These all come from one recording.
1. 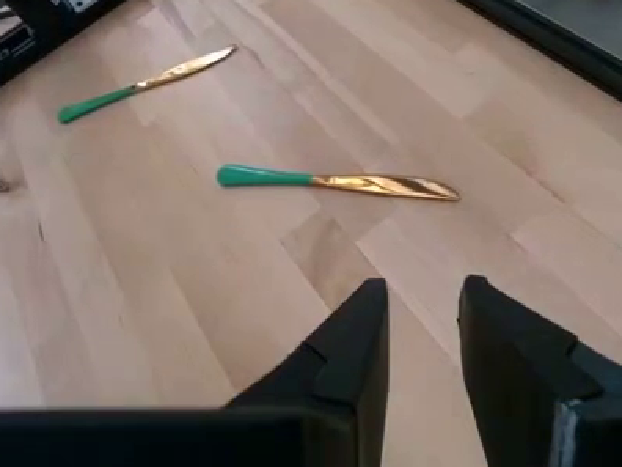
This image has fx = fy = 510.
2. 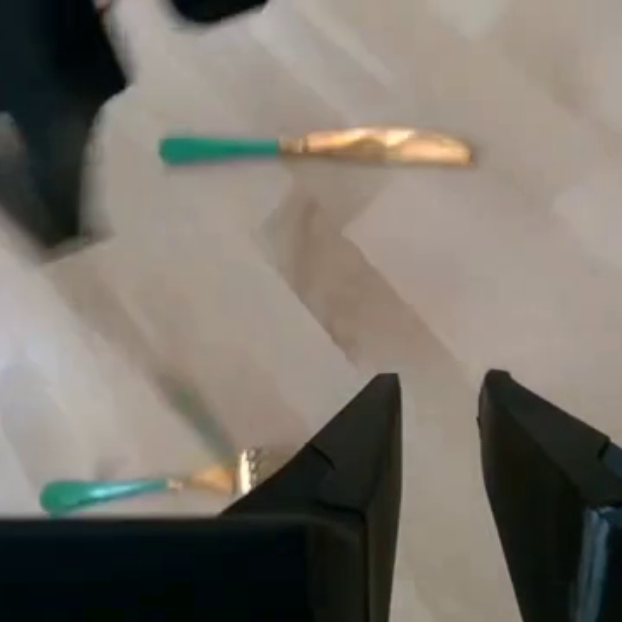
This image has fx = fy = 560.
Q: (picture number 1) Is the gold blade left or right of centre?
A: right
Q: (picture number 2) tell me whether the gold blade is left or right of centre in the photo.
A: right
